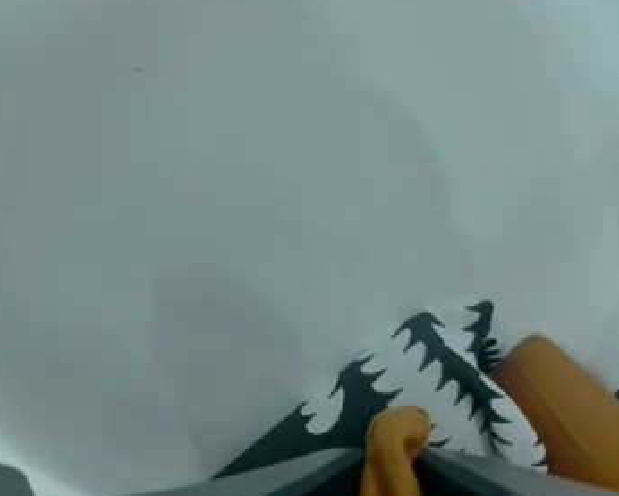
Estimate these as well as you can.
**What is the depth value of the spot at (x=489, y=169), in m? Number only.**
0.160

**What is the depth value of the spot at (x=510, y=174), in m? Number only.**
0.160

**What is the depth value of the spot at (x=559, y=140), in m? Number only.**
0.148

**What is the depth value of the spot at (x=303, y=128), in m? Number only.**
0.157

